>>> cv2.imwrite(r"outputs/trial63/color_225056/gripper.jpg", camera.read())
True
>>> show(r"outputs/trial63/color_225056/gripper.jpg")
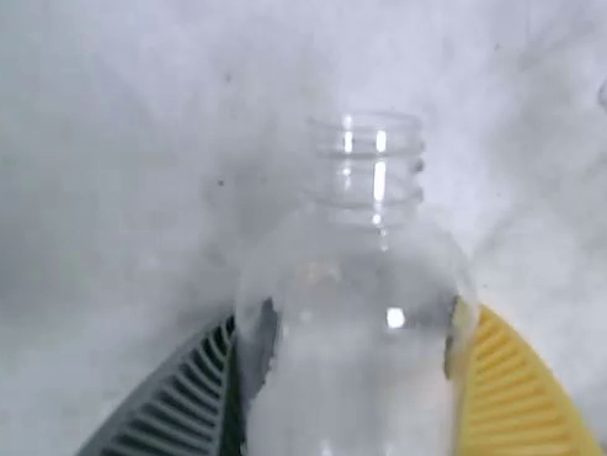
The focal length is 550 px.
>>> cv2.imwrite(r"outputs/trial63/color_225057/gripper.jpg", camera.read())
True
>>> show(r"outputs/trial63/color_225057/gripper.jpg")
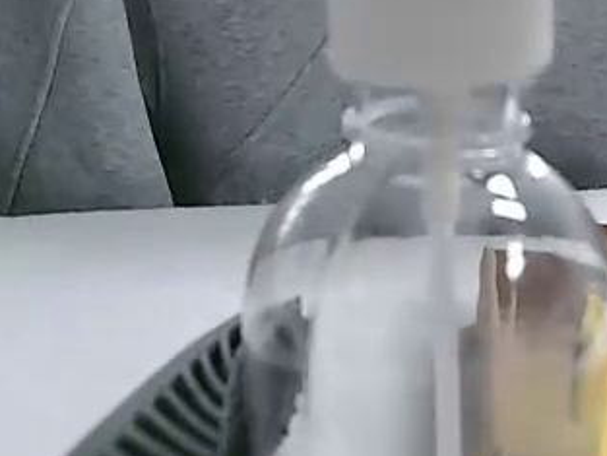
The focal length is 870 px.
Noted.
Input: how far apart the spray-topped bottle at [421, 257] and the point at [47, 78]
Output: 40.6cm
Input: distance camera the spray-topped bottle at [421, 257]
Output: 8.8cm
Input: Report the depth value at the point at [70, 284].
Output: 43.8cm
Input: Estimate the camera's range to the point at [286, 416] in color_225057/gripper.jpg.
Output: 10.0cm
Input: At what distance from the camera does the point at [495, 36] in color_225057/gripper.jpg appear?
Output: 7.8cm
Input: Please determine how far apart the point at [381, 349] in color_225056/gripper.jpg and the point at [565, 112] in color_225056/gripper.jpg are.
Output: 6.1cm
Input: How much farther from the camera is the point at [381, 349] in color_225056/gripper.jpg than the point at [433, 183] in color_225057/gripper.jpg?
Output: 2.8cm
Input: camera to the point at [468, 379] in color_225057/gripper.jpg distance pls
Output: 8.9cm
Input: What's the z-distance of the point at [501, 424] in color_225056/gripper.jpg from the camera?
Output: 10.8cm
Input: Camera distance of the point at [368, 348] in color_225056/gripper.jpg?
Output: 11.7cm
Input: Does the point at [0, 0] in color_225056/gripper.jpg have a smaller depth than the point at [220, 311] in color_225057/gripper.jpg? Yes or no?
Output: Yes
